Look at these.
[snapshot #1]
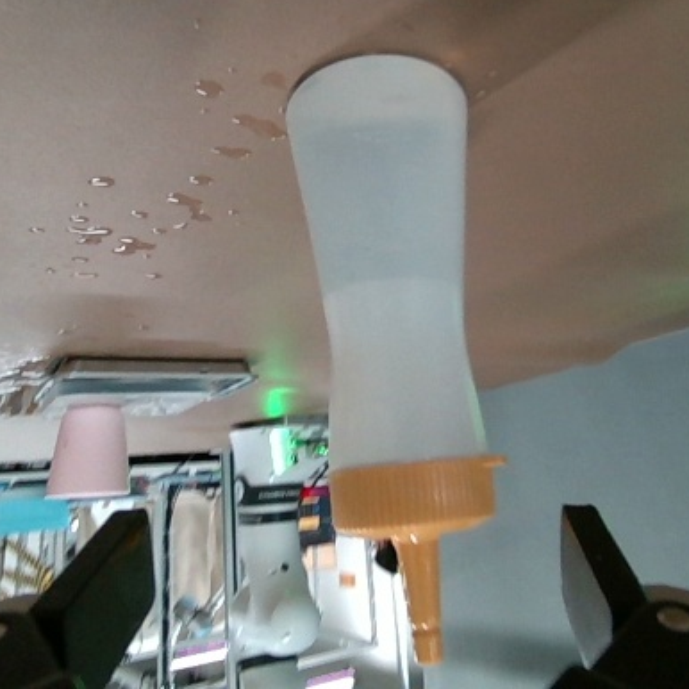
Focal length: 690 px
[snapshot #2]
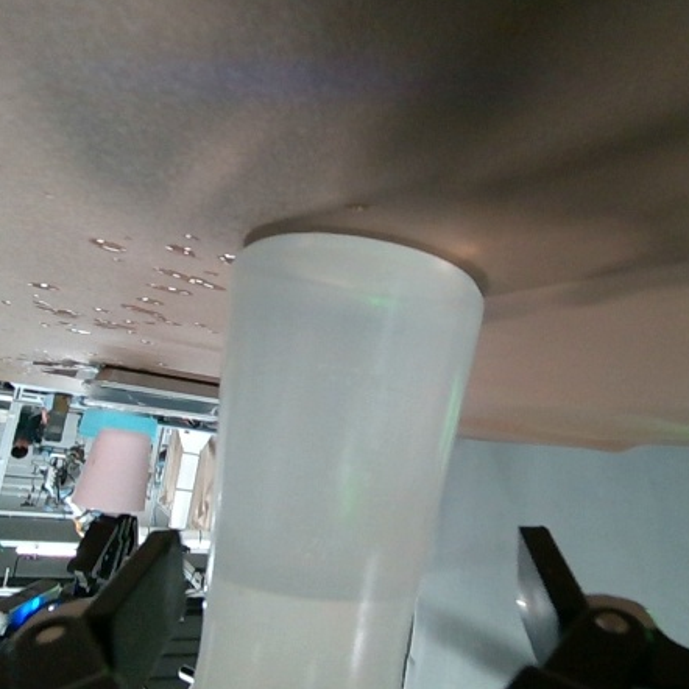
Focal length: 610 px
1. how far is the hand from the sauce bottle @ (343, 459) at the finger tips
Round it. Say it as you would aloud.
four centimetres
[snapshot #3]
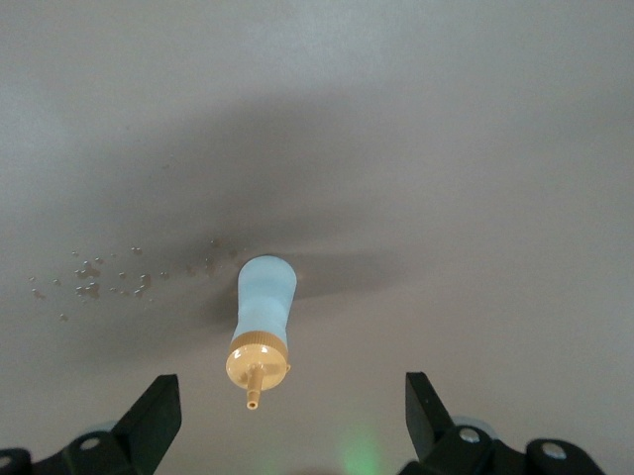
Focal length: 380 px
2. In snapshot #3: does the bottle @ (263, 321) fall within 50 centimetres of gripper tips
yes
